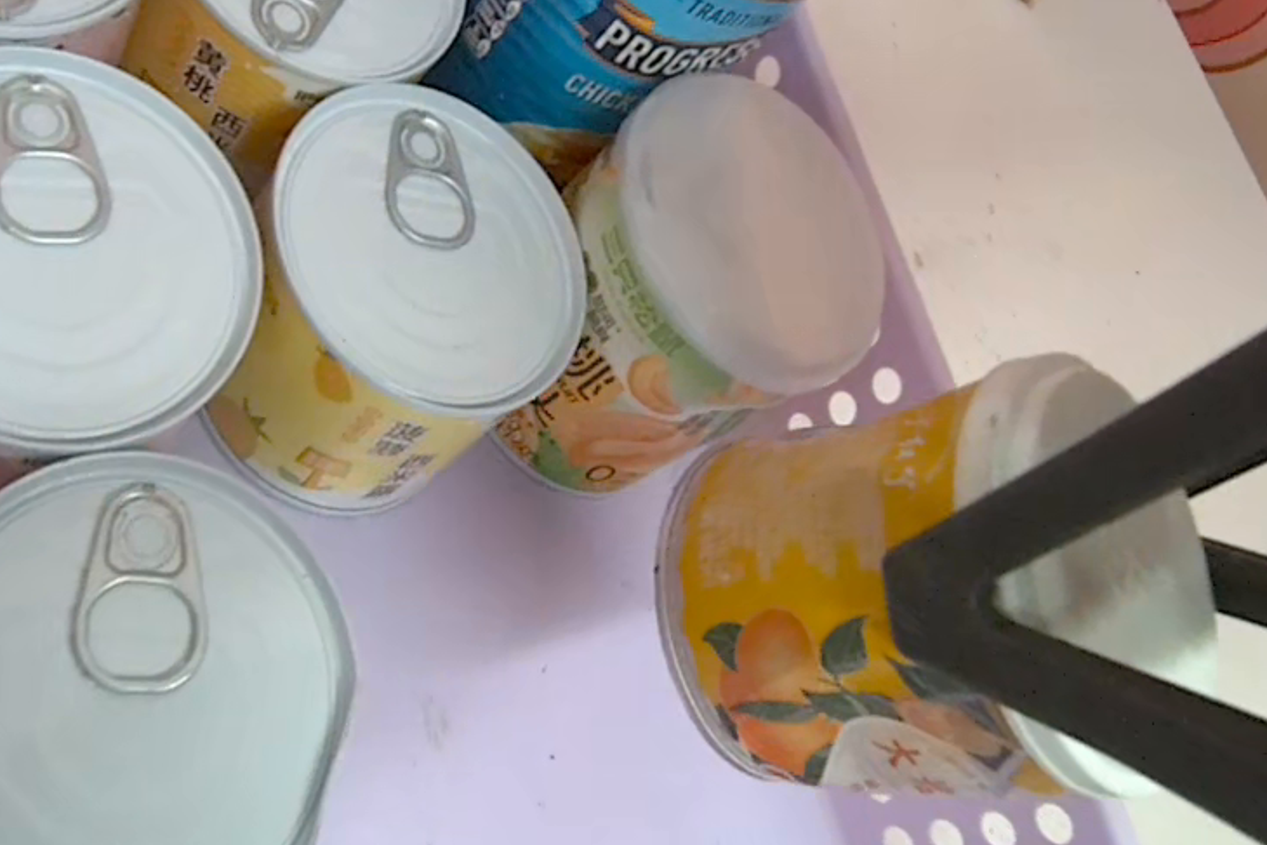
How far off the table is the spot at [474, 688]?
0.0in.
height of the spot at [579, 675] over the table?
0.0in.
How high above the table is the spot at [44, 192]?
2.4in.
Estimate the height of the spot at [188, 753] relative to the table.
2.4in.
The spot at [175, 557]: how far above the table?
2.3in.
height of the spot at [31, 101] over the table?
2.4in.
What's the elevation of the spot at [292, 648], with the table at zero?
2.3in.
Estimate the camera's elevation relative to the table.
9.9in.
